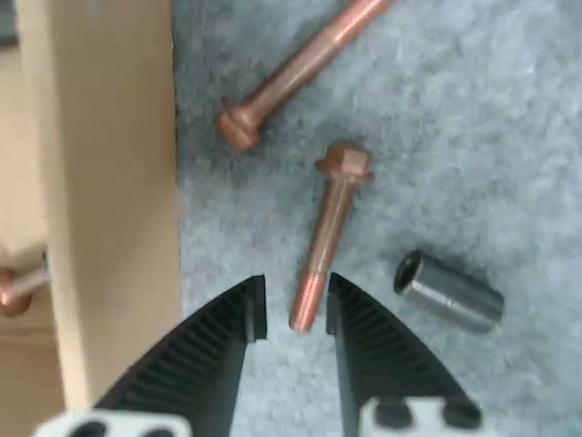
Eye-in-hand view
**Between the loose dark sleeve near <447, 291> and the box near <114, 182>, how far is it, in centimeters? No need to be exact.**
11 cm

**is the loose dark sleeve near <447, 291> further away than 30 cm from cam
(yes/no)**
no

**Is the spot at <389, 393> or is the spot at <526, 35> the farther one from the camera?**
the spot at <526, 35>

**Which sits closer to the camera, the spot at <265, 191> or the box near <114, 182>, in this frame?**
the box near <114, 182>

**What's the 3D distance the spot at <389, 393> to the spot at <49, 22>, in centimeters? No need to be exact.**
10 cm

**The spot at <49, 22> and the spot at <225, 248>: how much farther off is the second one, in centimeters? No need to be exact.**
8 cm

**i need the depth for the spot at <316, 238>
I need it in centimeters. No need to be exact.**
15 cm

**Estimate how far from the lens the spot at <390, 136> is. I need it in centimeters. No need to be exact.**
14 cm

